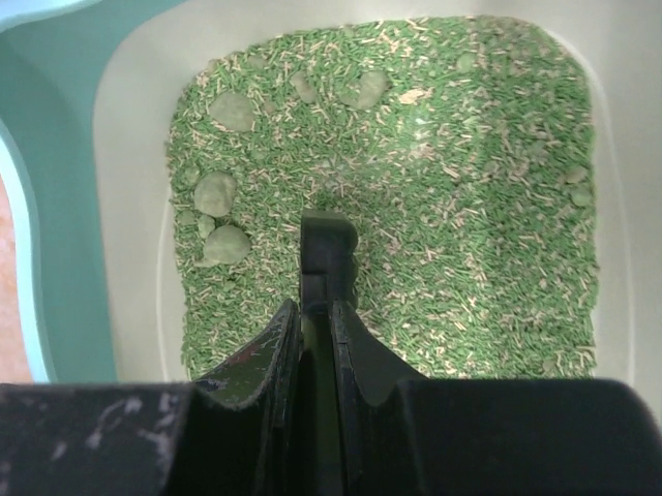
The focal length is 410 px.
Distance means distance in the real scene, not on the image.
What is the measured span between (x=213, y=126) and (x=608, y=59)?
0.813ft

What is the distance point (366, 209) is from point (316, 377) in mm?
191

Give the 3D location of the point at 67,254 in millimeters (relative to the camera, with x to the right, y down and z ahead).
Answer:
(-146, 2, 222)

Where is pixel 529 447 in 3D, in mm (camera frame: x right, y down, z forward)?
(15, 15, 31)

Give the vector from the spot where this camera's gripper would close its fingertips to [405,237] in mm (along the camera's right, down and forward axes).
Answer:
(53, -30, 119)

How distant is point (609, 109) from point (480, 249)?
4.11 inches

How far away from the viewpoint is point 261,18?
0.791ft

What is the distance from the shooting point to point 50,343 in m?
0.202

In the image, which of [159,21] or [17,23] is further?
[159,21]

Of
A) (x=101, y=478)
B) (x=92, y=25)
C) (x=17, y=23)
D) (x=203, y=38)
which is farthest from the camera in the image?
(x=203, y=38)

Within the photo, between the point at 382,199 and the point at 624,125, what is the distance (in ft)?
0.471

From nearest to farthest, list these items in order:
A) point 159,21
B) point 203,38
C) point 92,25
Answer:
point 92,25 < point 159,21 < point 203,38

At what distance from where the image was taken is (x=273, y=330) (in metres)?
0.110

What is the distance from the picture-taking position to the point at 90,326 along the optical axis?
0.242 m

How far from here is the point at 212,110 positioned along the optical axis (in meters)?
0.285

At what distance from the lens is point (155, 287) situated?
1.003 ft

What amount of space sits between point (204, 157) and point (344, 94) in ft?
0.377

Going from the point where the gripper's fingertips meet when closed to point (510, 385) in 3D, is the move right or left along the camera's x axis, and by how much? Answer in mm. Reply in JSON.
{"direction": "right", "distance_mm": 19}

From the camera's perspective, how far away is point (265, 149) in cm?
29.9

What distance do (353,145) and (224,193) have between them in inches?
3.99

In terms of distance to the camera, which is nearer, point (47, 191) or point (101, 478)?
point (101, 478)

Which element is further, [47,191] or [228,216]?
[228,216]

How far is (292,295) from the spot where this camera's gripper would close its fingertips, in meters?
0.158

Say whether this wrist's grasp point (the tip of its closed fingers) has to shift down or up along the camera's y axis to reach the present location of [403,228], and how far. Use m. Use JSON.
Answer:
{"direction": "up", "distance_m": 0.035}

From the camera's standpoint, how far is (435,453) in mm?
32

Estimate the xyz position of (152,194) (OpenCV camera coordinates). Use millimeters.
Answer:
(-132, -42, 298)

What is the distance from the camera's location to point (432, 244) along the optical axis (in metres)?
0.263
